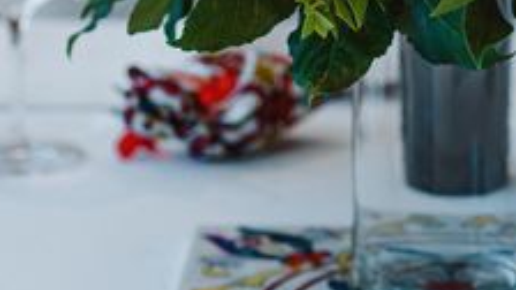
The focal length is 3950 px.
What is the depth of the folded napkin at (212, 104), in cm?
229.6
